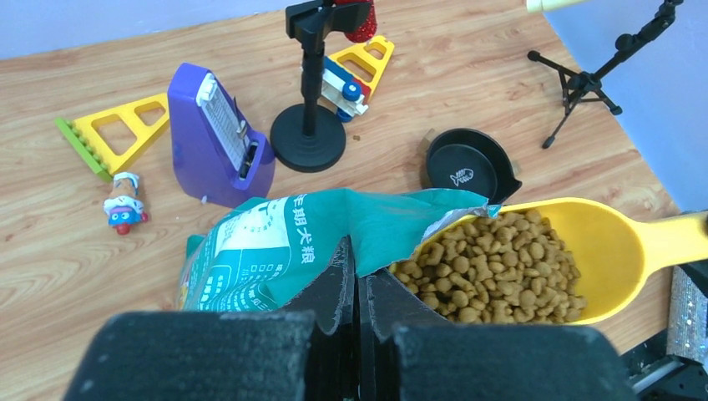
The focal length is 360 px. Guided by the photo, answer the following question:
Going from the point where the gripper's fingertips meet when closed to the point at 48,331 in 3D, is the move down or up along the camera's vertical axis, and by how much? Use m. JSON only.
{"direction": "down", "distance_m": 0.125}

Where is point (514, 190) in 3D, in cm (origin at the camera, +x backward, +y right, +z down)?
(-47.8, 20.5, -1.8)

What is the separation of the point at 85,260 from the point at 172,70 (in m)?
0.293

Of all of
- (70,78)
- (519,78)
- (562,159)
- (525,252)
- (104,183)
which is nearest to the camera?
(525,252)

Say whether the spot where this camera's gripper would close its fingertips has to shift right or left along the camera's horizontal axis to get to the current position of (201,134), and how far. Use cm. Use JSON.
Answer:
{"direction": "left", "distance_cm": 15.2}

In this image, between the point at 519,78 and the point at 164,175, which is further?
the point at 519,78

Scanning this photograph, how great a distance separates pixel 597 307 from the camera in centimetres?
16.9

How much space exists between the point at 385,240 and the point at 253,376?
0.295 feet

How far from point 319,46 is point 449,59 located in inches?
14.30

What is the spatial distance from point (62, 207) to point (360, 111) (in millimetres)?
406

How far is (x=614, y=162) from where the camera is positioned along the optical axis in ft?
2.016

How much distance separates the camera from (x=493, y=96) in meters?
0.620

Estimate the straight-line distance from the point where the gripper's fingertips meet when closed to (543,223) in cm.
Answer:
10.0

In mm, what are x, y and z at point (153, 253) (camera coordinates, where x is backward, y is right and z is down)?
(-445, -258, 62)

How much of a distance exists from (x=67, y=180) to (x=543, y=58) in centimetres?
76.5

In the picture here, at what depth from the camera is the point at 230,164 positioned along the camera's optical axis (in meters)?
0.406

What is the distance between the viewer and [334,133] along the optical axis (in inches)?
20.80

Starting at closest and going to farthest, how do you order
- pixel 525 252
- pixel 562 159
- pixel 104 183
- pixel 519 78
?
pixel 525 252 → pixel 104 183 → pixel 562 159 → pixel 519 78

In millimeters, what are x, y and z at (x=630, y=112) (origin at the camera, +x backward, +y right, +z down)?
(-672, 508, -172)

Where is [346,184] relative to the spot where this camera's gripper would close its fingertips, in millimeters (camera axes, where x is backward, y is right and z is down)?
(-371, -18, -46)

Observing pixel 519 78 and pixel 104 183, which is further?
pixel 519 78

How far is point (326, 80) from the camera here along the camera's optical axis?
1.702 feet

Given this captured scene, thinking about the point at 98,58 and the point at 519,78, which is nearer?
the point at 98,58

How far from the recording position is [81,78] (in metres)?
0.510

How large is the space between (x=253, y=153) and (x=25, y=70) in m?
0.361

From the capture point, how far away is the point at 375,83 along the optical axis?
55.9 cm

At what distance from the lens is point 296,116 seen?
1.721 feet
